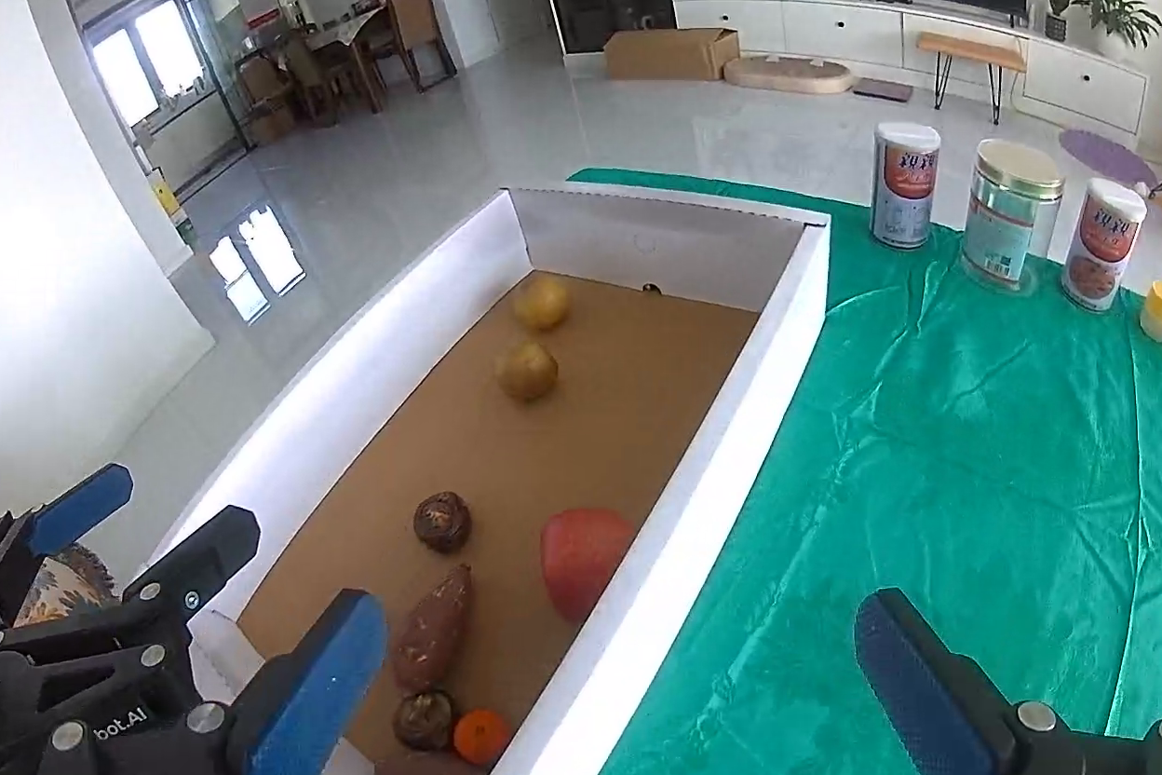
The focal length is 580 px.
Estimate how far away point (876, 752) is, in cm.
24.6
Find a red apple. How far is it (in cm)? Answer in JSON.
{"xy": [585, 544], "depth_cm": 28.8}
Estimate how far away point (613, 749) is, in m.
0.275
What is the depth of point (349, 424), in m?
0.423
